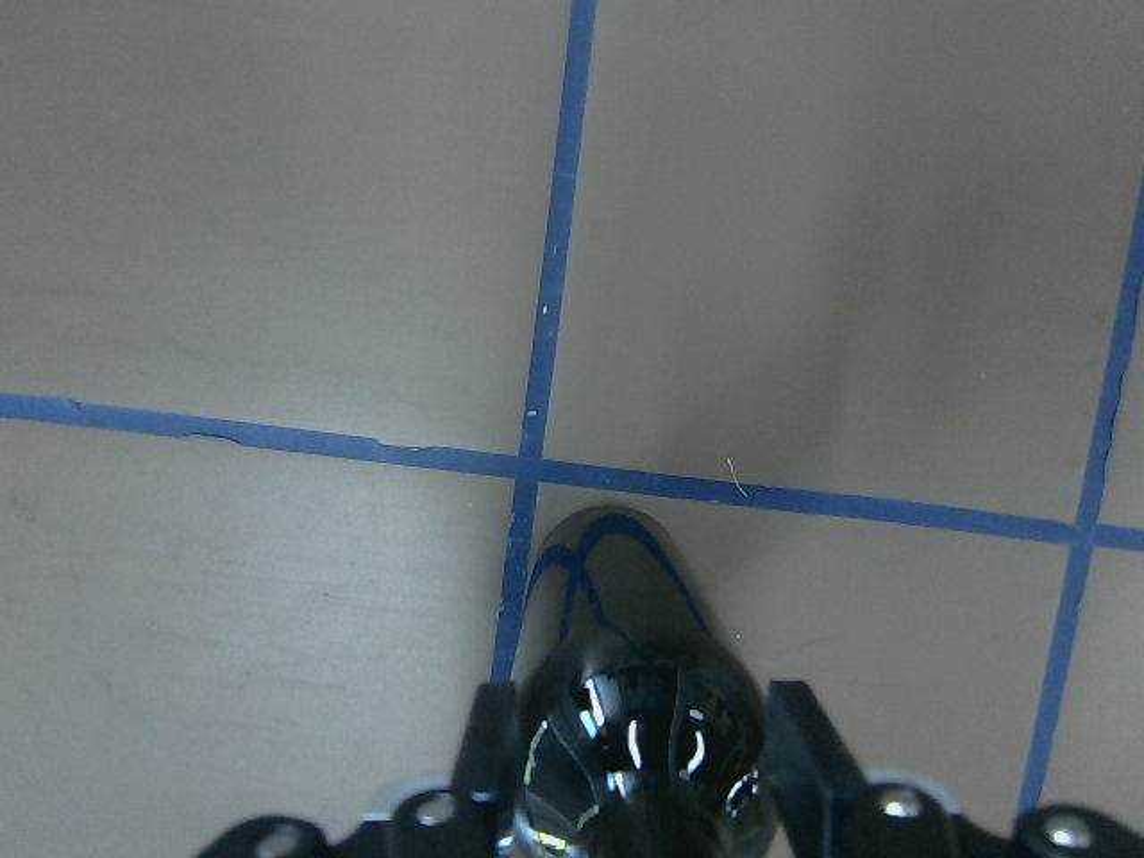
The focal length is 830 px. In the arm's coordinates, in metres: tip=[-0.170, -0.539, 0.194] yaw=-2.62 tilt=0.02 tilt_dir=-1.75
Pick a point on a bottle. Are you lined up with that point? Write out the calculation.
Bottle: at (640, 714)
Going straight down, the gripper lands at: (627, 657)
Gap right in the picture ≈ 0.002 m
Gap up in the picture ≈ -0.008 m
Picture right, in the arm's axes = (cos(yaw), sin(yaw)) = (cos(-2.62), sin(-2.62)) = (-0.867, -0.498)
Picture up, in the arm's axes = (-sin(yaw), cos(yaw)) = (0.498, -0.867)
Move = gap right · picture right + gap up · picture up = 0.002 · (-0.867, -0.498) + (-0.008) · (0.498, -0.867) = (-0.006, 0.006) m
Target = tip + move = (-0.170, -0.539) + (-0.006, 0.006) = (-0.176, -0.533) m
Distance to move = √((-0.006)² + 0.006²) = 0.008 m
Lined up (within 0.02 m)? 0.008 < 0.02, so yes
